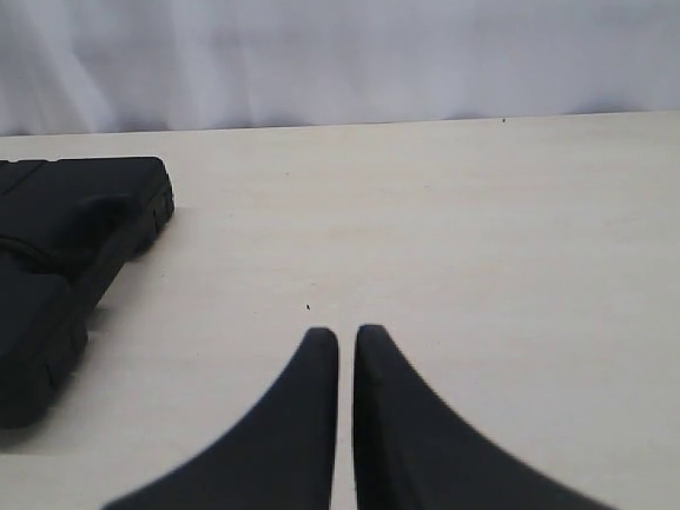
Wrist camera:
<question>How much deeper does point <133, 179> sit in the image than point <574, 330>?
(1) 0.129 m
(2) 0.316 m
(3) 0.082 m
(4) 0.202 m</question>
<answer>3</answer>
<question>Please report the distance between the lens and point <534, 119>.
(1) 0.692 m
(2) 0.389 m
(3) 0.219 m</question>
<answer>1</answer>
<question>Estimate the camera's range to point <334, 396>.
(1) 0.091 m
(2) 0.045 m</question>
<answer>1</answer>
